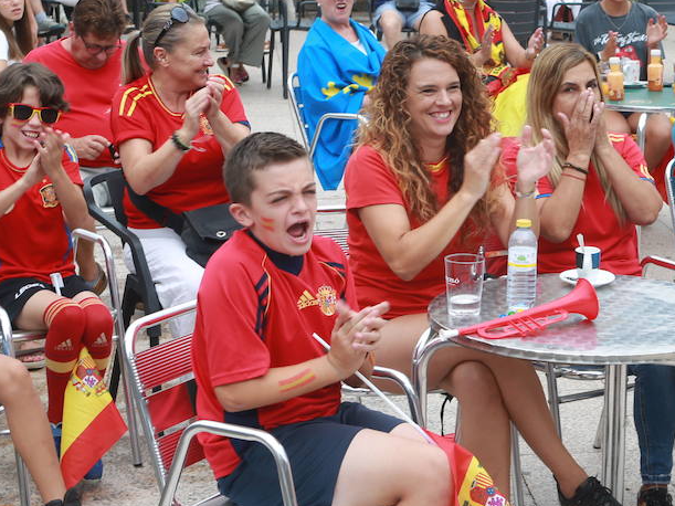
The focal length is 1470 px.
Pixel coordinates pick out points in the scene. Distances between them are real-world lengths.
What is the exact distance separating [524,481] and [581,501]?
0.67 meters

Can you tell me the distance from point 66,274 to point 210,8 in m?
6.79

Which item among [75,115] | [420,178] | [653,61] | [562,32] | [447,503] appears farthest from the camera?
[562,32]

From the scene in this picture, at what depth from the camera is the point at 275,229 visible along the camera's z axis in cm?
329

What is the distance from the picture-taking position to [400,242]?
385cm

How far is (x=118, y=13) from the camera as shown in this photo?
18.5 ft

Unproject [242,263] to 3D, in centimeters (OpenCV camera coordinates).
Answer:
(-21, 2, 324)

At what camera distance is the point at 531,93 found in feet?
13.7

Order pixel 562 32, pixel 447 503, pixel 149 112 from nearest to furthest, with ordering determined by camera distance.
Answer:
1. pixel 447 503
2. pixel 149 112
3. pixel 562 32

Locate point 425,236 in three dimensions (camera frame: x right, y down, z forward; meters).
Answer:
(0.23, -0.04, 3.79)

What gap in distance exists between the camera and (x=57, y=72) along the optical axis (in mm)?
5741

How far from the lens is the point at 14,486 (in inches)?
183

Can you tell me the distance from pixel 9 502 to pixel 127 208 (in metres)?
1.03

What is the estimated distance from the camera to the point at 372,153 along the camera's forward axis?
13.0ft

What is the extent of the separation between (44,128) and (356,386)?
4.23ft

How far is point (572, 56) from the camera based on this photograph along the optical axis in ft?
13.5

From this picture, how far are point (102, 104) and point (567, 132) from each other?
7.70ft

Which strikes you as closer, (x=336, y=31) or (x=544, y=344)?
(x=544, y=344)

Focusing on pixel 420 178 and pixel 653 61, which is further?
pixel 653 61

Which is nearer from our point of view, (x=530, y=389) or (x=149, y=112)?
(x=530, y=389)

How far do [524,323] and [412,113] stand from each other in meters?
0.80

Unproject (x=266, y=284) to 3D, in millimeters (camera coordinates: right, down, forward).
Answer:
(-154, 68, 3260)

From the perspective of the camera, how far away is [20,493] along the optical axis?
398 cm
